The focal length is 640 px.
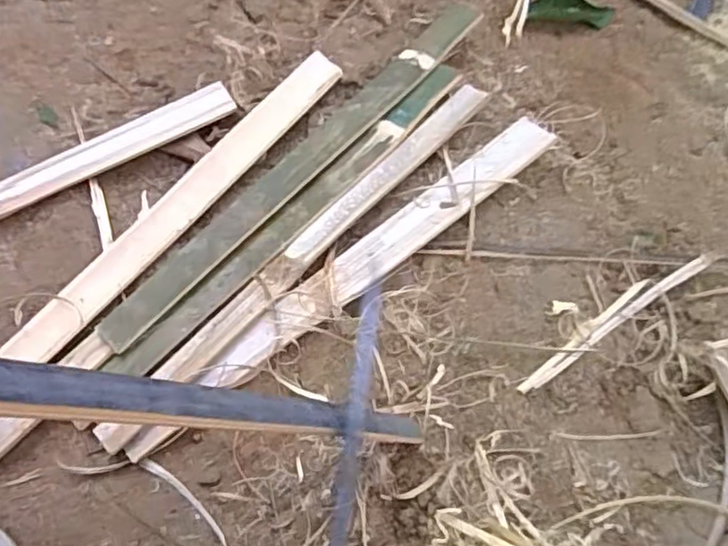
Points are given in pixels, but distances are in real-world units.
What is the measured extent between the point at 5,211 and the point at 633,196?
1.674ft

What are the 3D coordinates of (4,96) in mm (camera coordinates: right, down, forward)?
(-326, -157, 586)

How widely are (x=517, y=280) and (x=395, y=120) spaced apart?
0.537 ft

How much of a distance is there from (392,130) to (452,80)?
0.223 feet

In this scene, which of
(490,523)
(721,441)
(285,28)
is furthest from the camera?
(285,28)

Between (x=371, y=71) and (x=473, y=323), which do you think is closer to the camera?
(x=473, y=323)

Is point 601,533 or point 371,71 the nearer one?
point 601,533

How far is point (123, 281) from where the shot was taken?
19.20 inches

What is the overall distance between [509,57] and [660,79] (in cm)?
13.0

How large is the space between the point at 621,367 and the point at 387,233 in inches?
7.78

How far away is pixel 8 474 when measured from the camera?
44.0 cm

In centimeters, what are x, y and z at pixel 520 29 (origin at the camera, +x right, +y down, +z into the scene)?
(13.7, -21.1, 60.8)

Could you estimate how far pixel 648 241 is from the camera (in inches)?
20.41

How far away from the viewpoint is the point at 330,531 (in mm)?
417

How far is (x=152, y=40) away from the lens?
604 millimetres

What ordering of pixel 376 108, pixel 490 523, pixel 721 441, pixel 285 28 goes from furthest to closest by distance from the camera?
1. pixel 285 28
2. pixel 376 108
3. pixel 721 441
4. pixel 490 523

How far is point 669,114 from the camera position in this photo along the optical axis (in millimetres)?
577

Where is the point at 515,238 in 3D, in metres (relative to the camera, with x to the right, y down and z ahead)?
(0.117, -0.024, 0.516)

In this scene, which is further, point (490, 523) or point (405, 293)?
point (405, 293)

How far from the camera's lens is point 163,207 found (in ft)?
1.672

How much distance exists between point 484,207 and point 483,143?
0.186 ft

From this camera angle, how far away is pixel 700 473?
437 millimetres

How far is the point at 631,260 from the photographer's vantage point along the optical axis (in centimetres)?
50.7
